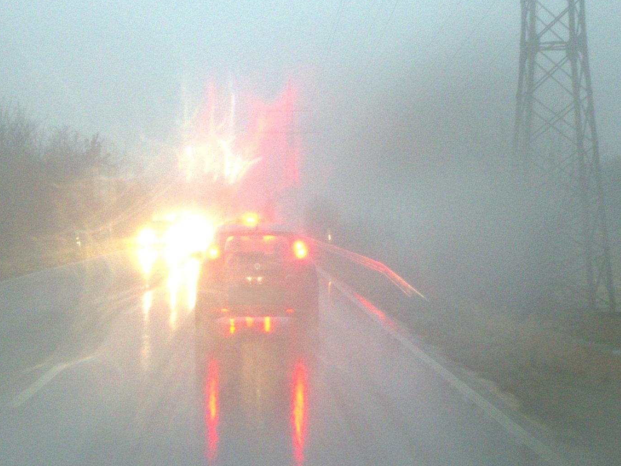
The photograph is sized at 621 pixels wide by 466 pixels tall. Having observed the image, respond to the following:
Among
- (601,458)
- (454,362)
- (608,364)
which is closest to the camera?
(601,458)

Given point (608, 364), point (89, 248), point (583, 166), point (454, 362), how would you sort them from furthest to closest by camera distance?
1. point (89, 248)
2. point (583, 166)
3. point (454, 362)
4. point (608, 364)

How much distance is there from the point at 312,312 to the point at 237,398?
1419mm

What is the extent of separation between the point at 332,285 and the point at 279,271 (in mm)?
696

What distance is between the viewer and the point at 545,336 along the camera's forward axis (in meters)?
19.7

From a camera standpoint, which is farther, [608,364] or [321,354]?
[321,354]

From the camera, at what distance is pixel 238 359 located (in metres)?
19.6

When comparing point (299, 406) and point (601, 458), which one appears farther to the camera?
point (299, 406)

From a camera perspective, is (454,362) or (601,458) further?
(454,362)

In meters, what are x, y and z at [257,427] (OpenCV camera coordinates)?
(-0.67, 2.44, 19.62)

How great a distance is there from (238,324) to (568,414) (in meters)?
8.05

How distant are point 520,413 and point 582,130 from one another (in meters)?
16.7

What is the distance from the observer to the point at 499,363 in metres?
16.0

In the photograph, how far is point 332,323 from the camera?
19.7 metres

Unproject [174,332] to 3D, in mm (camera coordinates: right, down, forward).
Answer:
(-1715, 1250, 19657)

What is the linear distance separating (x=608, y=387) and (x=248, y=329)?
6.43 meters

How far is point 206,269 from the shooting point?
64.2ft

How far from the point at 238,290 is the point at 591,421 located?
27.2ft

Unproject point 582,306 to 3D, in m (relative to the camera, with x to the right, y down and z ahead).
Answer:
(5.36, 1.45, 30.82)

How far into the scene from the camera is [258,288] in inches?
770

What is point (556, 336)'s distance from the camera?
19.6 m

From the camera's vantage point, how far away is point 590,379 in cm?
1473

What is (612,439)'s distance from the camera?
10843 mm
